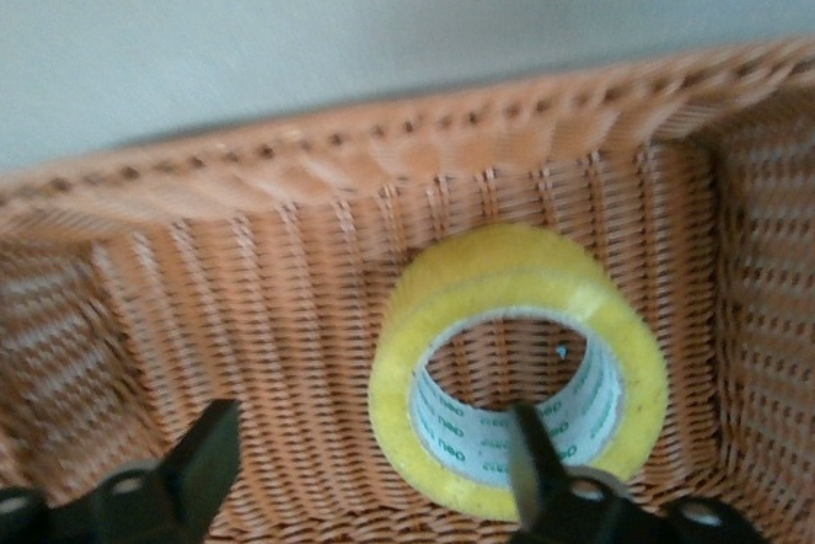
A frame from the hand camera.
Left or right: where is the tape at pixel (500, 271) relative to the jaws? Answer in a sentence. With the gripper as reference, the tape at pixel (500, 271) sits to the right.
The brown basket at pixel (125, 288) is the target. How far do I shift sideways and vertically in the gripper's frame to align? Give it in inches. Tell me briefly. Move 4.9 inches left and 1.0 inches up.
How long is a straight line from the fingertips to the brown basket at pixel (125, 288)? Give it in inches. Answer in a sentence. The brown basket at pixel (125, 288) is located 6.4 inches from the end effector's fingertips.
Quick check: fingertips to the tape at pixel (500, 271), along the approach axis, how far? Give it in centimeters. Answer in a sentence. In the pointing direction, the distance still to close between the jaws and the tape at pixel (500, 271) is 4.6 centimeters.
